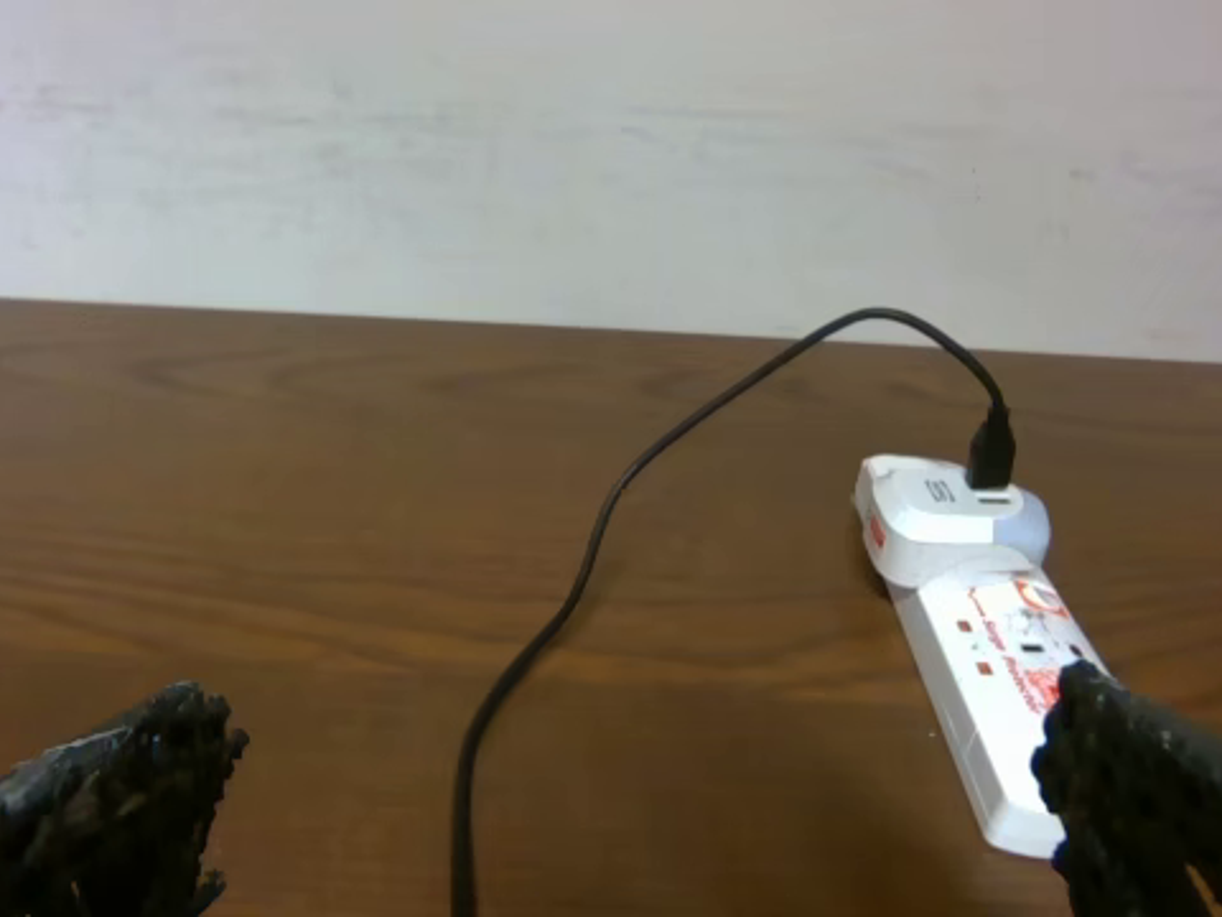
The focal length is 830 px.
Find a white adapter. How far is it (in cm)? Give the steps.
Pixel: (958, 538)
Edge pixels: (920, 673), (1068, 612)
Size in pixels = √((1068 - 920)² + (673 - 612)²) = 160 px
Actual size ≈ 6.4 cm
Depth = focal length · actual size / size in pixels = 830 · 6.4 / 160 = 33.2 cm
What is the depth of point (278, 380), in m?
0.528
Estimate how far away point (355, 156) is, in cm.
56.5
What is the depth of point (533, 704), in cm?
31.1
